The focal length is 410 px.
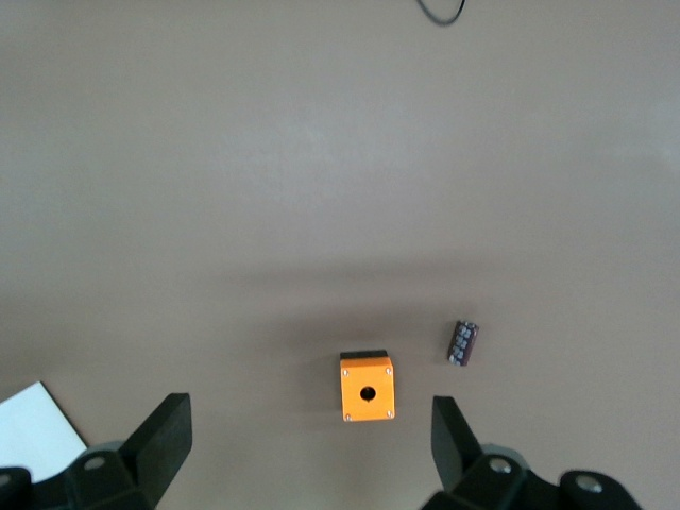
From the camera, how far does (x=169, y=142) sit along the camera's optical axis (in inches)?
22.60

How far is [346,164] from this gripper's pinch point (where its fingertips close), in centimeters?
46.2

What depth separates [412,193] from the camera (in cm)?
59.1

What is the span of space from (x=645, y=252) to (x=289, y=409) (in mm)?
589

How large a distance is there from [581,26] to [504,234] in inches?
11.97

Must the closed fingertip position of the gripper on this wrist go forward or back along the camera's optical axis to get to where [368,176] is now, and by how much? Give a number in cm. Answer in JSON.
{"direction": "forward", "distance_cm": 42.3}

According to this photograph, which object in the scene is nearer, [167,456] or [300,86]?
[167,456]

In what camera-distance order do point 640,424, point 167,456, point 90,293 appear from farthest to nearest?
1. point 640,424
2. point 90,293
3. point 167,456

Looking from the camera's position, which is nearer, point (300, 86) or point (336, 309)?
point (300, 86)

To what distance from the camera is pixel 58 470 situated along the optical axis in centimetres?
58.9

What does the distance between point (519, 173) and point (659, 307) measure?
305 millimetres

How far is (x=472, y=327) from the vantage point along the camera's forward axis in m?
0.593

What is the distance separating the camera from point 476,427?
0.643 m

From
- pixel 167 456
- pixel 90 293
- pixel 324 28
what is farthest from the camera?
pixel 90 293

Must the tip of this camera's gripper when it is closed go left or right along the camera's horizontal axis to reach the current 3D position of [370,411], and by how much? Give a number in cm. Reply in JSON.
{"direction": "right", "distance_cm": 4.9}

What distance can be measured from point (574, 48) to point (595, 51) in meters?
0.031

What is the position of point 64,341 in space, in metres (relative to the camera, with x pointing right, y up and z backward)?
(-0.418, -0.128, -0.611)

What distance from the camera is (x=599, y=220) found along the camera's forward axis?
602 mm

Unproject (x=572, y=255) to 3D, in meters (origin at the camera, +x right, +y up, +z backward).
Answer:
(0.342, 0.002, -0.609)

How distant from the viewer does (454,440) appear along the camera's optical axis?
0.117 metres

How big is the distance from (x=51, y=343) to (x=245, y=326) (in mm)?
294

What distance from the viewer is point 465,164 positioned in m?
0.587

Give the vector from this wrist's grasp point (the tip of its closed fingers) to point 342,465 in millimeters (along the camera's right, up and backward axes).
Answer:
(11, -272, -484)

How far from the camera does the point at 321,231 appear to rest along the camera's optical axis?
59.6 cm

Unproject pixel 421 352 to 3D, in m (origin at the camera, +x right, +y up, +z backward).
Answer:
(0.119, -0.145, -0.624)

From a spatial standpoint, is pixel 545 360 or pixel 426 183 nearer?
pixel 426 183

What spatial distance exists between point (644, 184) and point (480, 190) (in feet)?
0.796
